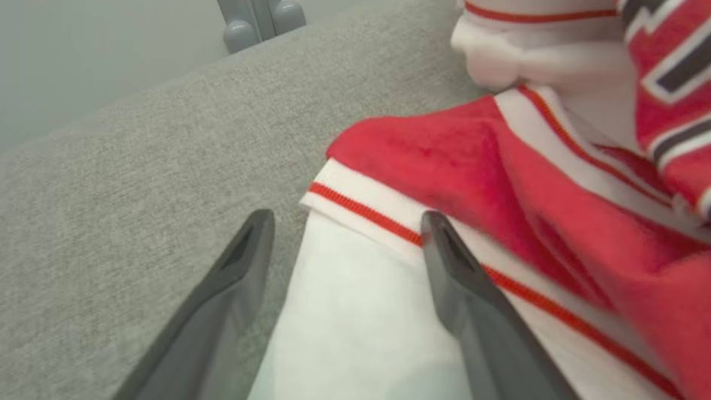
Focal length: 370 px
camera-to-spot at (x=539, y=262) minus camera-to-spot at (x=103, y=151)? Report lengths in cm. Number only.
-6.1
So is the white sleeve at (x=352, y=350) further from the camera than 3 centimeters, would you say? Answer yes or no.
Yes
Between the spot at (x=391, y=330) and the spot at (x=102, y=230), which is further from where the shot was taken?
spot at (x=102, y=230)
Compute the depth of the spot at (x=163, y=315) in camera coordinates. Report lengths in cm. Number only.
9.8
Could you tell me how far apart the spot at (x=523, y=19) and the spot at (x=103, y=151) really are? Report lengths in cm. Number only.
16.2
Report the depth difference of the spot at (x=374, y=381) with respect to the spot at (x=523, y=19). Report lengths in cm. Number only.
-2.5
